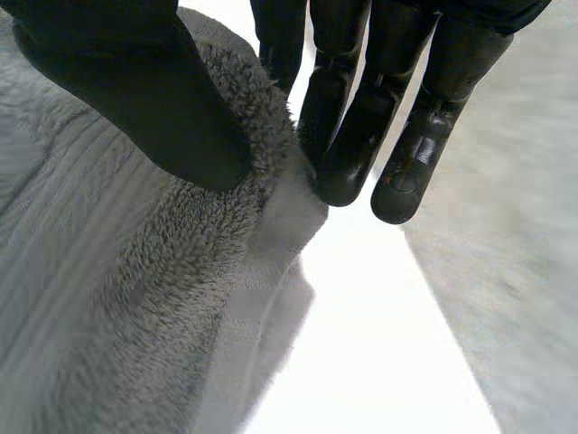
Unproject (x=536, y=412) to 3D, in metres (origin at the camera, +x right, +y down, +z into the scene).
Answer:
(0.369, 0.292, 0.518)

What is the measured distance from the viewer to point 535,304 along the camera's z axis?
501mm

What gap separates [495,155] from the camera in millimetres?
506

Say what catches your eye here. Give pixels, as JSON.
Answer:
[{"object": "towel", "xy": [118, 299]}]

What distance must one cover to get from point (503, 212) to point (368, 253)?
0.20 metres

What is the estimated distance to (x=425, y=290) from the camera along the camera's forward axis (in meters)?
0.57

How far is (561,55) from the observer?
0.45 metres

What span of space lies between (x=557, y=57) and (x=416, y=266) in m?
0.34

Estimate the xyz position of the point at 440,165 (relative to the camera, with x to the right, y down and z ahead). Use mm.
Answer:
(239, -74, 550)

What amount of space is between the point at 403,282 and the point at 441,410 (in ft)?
0.58

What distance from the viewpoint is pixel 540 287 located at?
0.49 meters

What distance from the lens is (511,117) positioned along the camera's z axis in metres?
0.49

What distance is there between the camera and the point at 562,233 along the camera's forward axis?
473mm

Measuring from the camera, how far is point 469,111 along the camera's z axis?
518mm

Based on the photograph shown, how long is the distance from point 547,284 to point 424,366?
0.673 ft
